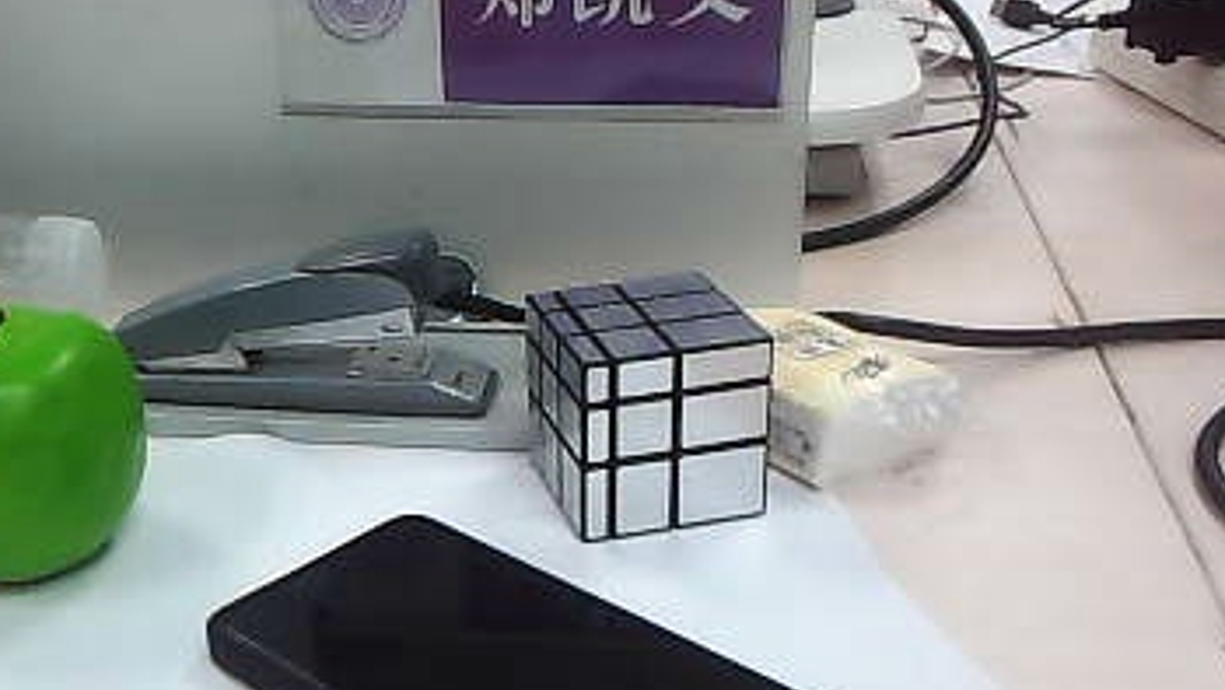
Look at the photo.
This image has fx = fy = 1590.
Question: Which side edge of the image does the mirrored cube at (x=649, y=369) manage to be nearer to than the stapler at (x=358, y=341), right or left? Format: JSON
Answer: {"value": "right"}

Question: Suppose a toy car drives from the stapler at (x=358, y=341) straight to the photo's left side. Does it have to cross the middle of the photo? Format: JSON
Answer: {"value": "no"}

